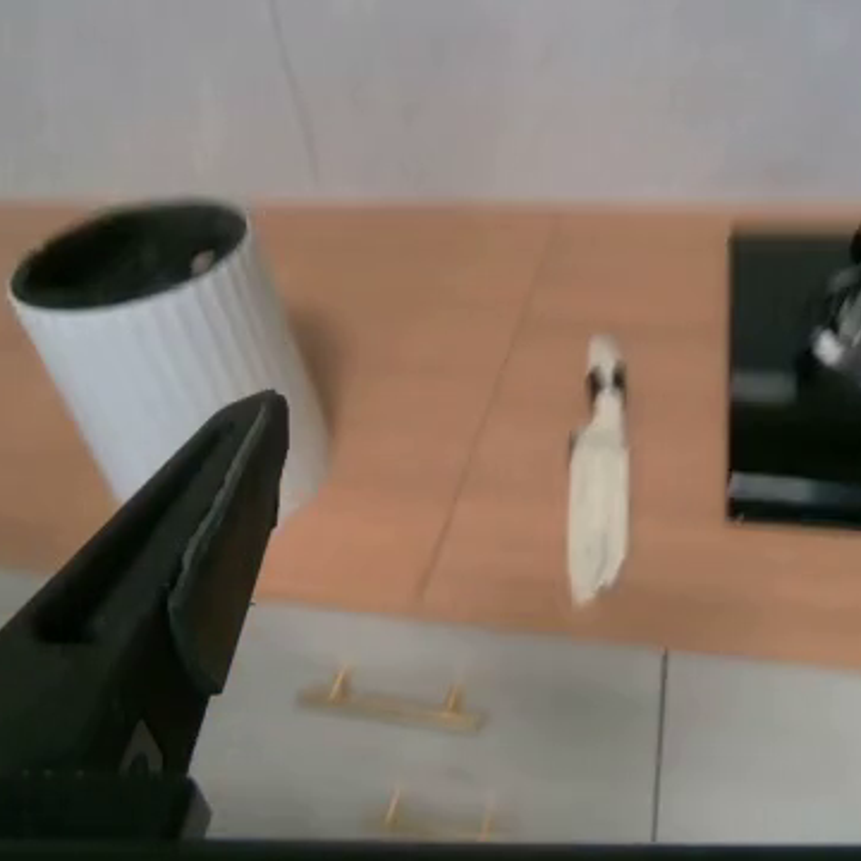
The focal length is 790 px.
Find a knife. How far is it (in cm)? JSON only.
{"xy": [601, 489], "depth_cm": 55.1}
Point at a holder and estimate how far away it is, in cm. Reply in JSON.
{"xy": [178, 336], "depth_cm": 45.1}
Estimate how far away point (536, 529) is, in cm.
54.7
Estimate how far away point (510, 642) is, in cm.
55.6
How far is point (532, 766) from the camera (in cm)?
71.4
